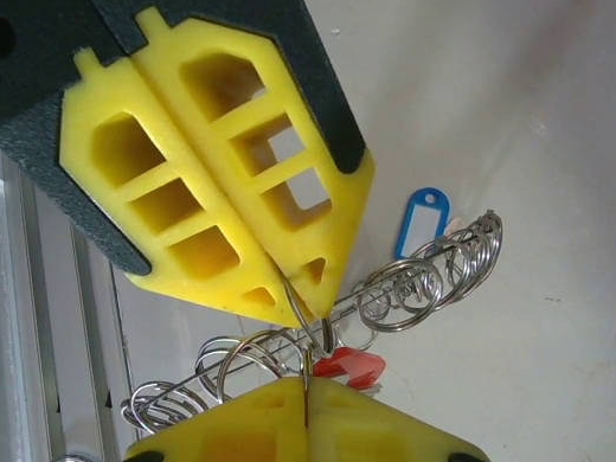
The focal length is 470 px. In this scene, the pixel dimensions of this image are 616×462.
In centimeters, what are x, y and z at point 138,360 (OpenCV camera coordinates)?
(-9.4, 7.2, 25.5)

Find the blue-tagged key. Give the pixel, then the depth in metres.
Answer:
[421, 220], 0.254 metres

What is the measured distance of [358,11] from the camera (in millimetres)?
289

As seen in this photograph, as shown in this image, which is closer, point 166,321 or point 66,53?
point 66,53

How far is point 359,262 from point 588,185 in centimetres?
12.9

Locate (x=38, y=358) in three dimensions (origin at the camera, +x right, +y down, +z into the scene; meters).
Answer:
(-0.154, 0.073, 0.260)

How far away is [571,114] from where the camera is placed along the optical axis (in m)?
0.260

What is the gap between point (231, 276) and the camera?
8.8 cm

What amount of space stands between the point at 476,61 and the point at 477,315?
14.7 cm

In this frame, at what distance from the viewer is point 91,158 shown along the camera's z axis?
2.93 inches

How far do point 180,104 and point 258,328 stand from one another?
193 mm

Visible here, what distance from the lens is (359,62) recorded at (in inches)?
11.07

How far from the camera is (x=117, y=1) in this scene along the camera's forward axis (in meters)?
0.064

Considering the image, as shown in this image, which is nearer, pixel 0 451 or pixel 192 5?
pixel 192 5

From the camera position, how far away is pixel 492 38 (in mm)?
275

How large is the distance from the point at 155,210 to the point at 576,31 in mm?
286

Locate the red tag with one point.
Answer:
[352,366]

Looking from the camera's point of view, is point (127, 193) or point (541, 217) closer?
point (127, 193)

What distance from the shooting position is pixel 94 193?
78mm
